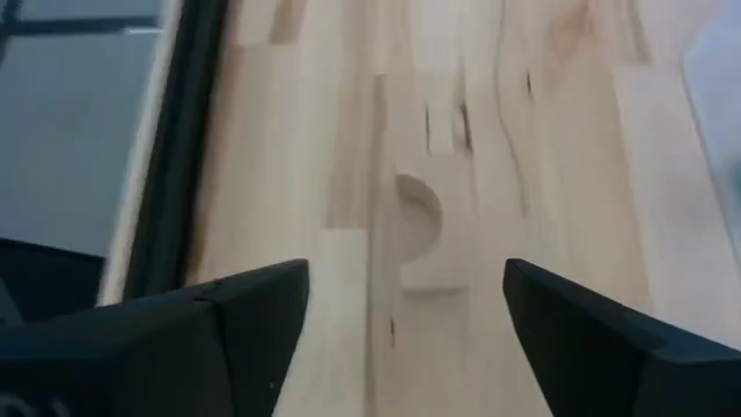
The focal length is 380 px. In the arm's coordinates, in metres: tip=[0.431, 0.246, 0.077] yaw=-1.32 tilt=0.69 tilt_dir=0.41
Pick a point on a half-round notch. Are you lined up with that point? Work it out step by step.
Half-round notch: at (419, 235)
Spot straight below the gripper: (415, 302)
Error right in the picture ≈ 0.003 m
Error up in the picture ≈ 0.032 m
Picture right, in the arm's axes = (cos(yaw), sin(yaw)) = (cos(-1.32), sin(-1.32)) = (0.248, -0.969)
Picture up, in the arm's axes = (-sin(yaw), cos(yaw)) = (0.969, 0.248)
Move = error right · picture right + error up · picture up = 0.003 · (0.248, -0.969) + 0.032 · (0.969, 0.248) = (0.032, 0.005) m
Goal = tip + move = (0.431, 0.246) + (0.032, 0.005) = (0.463, 0.251) m
Distance to move = √(0.032² + 0.005²) = 0.032 m
Lined up (within 0.02 m)? 0.032 ≥ 0.02, so no
